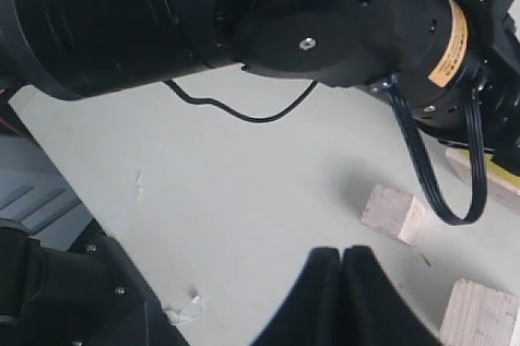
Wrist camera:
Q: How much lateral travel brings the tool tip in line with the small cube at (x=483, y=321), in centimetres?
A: Right 11.1 cm
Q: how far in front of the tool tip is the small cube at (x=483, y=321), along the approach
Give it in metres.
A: About 0.226 m
